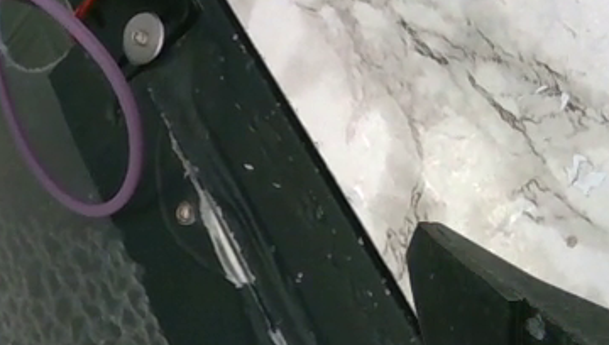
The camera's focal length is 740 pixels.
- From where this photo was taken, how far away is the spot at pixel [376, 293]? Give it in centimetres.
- 33.1 cm.
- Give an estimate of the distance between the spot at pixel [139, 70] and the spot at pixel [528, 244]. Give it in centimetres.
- 22.4 cm.
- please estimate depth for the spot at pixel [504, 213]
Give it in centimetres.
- 30.4 cm.
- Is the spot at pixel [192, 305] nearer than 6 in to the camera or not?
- Nope.
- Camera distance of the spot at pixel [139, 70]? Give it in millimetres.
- 402 mm.
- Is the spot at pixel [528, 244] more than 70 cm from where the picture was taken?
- Nope.
